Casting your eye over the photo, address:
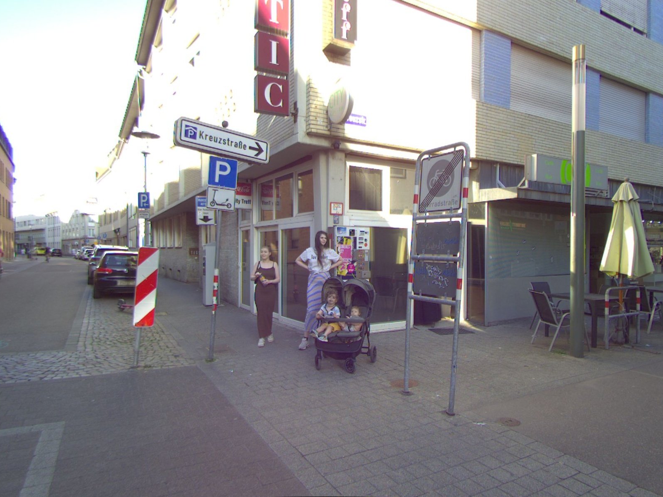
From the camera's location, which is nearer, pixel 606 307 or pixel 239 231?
pixel 606 307

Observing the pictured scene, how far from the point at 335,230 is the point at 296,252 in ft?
2.27

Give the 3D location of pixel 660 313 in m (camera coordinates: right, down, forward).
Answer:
(7.69, 1.46, 9.60)

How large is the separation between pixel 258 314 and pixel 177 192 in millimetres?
9911

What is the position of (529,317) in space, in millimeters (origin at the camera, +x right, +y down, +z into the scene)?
(3881, 1307, 8025)

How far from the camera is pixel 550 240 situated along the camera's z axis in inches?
374

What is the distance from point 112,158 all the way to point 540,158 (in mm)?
53935

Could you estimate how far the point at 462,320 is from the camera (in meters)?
8.47

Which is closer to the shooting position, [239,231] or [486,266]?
[486,266]

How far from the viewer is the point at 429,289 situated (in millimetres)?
4164

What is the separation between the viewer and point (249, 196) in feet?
31.5

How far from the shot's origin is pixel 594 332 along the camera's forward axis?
743 centimetres

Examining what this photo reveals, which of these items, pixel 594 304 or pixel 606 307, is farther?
pixel 594 304

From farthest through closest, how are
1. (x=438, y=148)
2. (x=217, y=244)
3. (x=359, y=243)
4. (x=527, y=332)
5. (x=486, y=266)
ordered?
(x=217, y=244), (x=486, y=266), (x=527, y=332), (x=359, y=243), (x=438, y=148)

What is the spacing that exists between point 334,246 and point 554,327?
433 cm

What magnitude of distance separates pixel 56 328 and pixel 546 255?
407 inches

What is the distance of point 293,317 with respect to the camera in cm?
776

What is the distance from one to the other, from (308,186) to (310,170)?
0.53 m

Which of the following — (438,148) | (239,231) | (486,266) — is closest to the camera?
(438,148)

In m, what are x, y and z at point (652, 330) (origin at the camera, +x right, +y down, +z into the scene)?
(6.06, 1.49, 7.75)

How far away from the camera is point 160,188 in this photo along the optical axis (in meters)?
20.5

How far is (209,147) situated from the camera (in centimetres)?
578

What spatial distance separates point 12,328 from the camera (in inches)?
288
